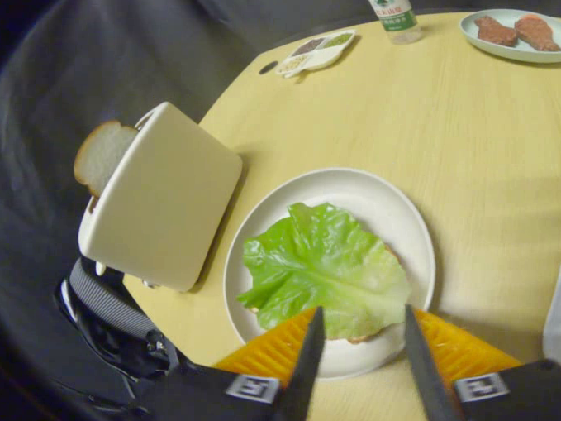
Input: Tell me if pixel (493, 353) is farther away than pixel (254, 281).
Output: No.
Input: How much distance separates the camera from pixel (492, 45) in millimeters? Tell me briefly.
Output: 214 mm.
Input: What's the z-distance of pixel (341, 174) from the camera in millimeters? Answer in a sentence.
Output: The depth is 256 mm.
